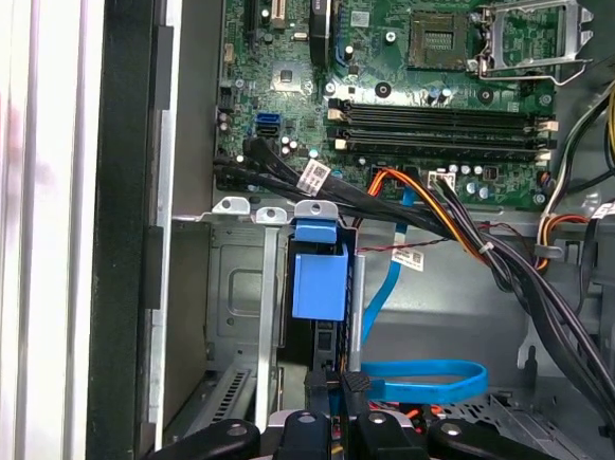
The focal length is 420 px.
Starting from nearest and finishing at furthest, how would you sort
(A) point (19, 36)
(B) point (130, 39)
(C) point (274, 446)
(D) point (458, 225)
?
(C) point (274, 446)
(B) point (130, 39)
(D) point (458, 225)
(A) point (19, 36)

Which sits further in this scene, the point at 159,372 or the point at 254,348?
the point at 254,348

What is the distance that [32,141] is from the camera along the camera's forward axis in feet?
1.101

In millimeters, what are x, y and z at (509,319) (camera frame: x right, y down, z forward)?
(159, 71, 327)

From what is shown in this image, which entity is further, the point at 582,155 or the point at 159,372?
the point at 582,155

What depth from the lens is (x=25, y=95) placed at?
33.5 centimetres

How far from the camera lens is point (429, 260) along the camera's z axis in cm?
33.0

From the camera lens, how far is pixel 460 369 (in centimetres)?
20.3

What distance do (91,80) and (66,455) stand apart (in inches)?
12.05

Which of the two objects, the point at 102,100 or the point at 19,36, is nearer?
the point at 102,100

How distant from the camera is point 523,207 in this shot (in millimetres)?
314

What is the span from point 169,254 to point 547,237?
0.253m

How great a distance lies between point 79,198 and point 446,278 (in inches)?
11.77

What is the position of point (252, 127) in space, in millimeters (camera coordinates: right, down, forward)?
(-41, -76, 311)

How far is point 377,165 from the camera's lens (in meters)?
0.290

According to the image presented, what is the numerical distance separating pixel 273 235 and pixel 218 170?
0.130 metres

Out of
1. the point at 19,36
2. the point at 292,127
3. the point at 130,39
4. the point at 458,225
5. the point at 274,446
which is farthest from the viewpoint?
the point at 19,36

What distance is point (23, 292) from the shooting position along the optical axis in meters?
0.338

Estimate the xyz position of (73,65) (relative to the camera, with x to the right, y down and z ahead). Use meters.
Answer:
(-0.188, -0.132, 0.333)

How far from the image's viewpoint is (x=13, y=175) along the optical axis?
0.337 m

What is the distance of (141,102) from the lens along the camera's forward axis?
0.507 feet

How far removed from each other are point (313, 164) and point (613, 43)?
0.667ft

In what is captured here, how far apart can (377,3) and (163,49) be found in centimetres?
20.9
